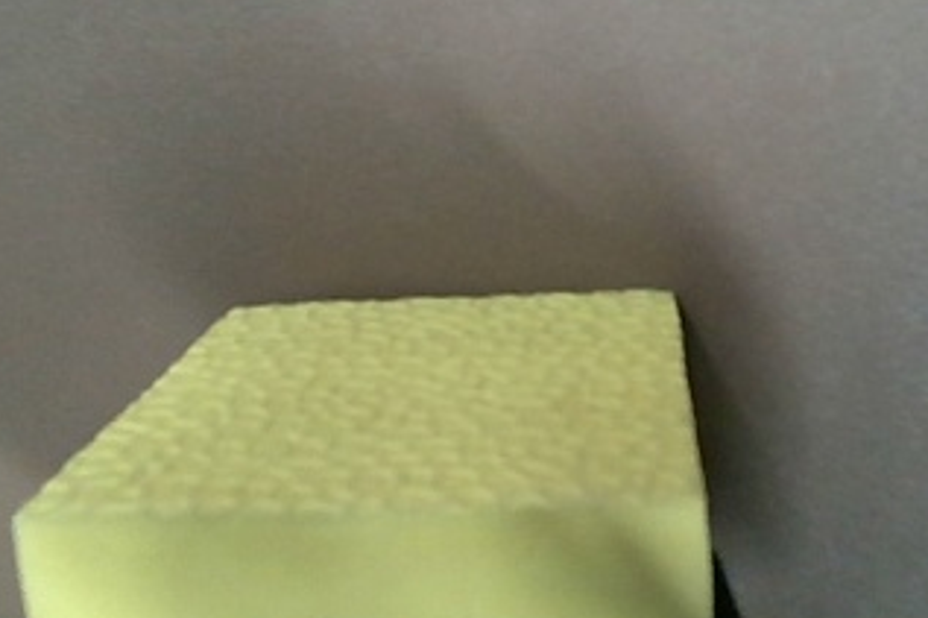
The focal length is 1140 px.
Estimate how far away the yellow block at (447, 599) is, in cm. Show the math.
True size ≈ 6.0 cm
Opposite edges: (27, 612), (709, 591)
Size in the image = sqrt((709 - 27)^2 + (612 - 591)^2) = 682 px
Distance from the camera = focal length * true size / size in the image = 1140 * 6.0 / 682 = 10.0 cm
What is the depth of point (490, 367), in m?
0.13
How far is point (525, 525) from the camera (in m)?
0.10
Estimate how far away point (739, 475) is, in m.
0.15
